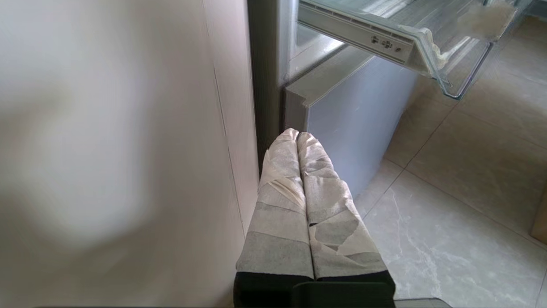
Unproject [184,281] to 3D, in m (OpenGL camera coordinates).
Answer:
(-0.194, -0.280, -0.635)

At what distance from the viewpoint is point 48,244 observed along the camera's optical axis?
329mm

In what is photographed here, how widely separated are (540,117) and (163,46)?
6.623 ft

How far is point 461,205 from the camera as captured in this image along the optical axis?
1.244m

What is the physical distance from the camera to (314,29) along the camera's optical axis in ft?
1.519

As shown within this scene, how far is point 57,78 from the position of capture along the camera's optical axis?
0.810ft

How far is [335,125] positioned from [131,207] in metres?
0.385

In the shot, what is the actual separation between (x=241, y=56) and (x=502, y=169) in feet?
4.914

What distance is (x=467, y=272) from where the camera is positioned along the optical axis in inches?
42.22

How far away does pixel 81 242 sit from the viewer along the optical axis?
0.363m

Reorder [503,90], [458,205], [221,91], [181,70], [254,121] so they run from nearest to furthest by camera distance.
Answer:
[181,70] → [221,91] → [254,121] → [458,205] → [503,90]

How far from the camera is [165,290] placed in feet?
1.942

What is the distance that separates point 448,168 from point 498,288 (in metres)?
0.528

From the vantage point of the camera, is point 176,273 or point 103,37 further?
point 176,273

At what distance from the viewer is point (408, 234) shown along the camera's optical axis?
1.165 meters

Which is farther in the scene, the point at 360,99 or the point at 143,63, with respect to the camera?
the point at 360,99

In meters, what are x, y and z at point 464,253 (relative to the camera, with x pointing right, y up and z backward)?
(0.738, -0.384, -1.115)

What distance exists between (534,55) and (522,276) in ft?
5.319

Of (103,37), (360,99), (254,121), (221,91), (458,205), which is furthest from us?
(458,205)

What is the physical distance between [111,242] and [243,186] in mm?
265

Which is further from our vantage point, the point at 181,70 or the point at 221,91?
the point at 221,91

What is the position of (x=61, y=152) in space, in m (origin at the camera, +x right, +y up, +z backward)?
(-0.207, 0.001, -0.283)

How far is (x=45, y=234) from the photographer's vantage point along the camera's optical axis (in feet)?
1.046
